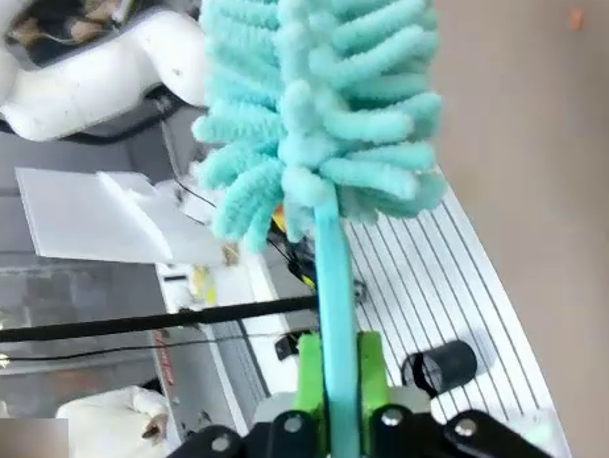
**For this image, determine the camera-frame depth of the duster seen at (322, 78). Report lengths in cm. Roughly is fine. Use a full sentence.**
The camera sees the duster seen at (322, 78) at a depth of 12 cm.

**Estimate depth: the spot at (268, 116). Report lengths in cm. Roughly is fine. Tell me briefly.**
The spot at (268, 116) sits 13 cm from the camera.

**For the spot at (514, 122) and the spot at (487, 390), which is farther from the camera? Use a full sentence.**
Comparing how far the spot at (514, 122) and the spot at (487, 390) are from the camera, the farther is the spot at (487, 390).

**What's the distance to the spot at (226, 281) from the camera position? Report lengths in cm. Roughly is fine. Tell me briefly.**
The spot at (226, 281) sits 110 cm from the camera.

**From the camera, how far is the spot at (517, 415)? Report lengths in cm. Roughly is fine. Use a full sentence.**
Looking through the camera, the spot at (517, 415) is about 61 cm away.

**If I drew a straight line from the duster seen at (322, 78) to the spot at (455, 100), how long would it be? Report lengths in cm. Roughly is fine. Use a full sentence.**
The segment joining the duster seen at (322, 78) and the spot at (455, 100) has a length of 48 cm.

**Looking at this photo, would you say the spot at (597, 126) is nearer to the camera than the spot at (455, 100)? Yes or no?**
Yes

